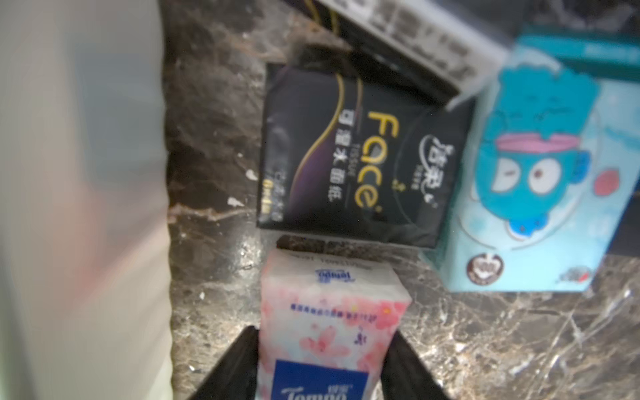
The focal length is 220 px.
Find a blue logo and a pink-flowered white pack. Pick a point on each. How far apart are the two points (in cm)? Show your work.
Blue logo: at (325, 274), depth ≈ 8.1 cm
Pink-flowered white pack: at (336, 303), depth ≈ 7.3 cm
Gap across the image ≈ 0.8 cm
Depth gap = 8.1 − 7.3 = 0.8 cm
Distance = √(gap across the image² + depth gap²) = √(0.8² + 0.8²) = 1.1 cm
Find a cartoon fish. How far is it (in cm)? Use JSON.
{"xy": [532, 159], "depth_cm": 6.3}
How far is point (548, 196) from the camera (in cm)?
6.6
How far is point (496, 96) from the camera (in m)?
0.06
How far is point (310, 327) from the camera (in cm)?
7.5
